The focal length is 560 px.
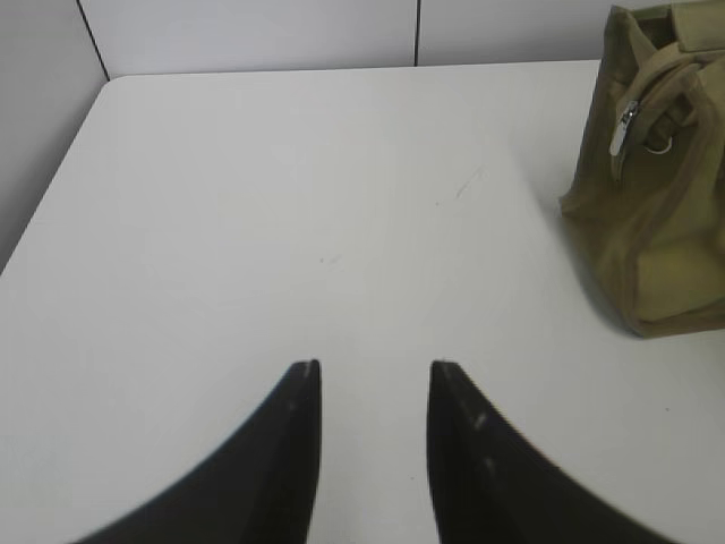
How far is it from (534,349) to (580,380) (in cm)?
3.7

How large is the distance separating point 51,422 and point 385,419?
227 mm

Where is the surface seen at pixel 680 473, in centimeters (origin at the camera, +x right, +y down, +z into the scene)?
(19.4, 13.4, 34.4)

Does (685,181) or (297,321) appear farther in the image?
(297,321)

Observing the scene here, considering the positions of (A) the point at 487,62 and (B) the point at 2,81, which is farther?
(A) the point at 487,62

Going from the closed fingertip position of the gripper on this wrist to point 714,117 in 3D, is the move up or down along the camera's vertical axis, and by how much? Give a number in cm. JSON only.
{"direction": "up", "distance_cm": 10.9}

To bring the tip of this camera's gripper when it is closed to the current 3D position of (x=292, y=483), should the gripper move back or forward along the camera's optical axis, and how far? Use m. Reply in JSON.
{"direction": "back", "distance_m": 0.034}

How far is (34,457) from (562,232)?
0.433 metres

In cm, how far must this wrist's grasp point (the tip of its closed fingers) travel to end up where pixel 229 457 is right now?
4.5

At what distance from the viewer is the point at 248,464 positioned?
0.258 feet

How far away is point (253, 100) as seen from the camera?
659 millimetres

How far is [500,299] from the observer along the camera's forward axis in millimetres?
441

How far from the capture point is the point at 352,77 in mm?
685

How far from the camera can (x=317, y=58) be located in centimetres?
71.7

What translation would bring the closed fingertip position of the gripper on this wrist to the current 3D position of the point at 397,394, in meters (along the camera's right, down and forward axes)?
(0.021, 0.063, 0.268)

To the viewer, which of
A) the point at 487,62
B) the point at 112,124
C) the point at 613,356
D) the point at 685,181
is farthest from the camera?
the point at 487,62

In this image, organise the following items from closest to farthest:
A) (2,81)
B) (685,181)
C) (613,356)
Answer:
(685,181)
(613,356)
(2,81)

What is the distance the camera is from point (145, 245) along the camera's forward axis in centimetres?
49.7

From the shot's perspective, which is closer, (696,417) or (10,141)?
(696,417)

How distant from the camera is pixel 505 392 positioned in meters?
0.386

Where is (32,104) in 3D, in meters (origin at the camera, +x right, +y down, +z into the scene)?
(-0.335, -0.151, 0.571)

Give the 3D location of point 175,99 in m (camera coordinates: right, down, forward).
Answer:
(-0.223, -0.183, 0.666)

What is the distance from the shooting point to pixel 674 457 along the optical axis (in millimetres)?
351

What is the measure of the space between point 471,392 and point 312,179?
18.44 inches

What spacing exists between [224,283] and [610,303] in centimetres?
30.8

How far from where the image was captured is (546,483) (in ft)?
0.245

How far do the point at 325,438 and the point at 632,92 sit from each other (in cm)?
30.2
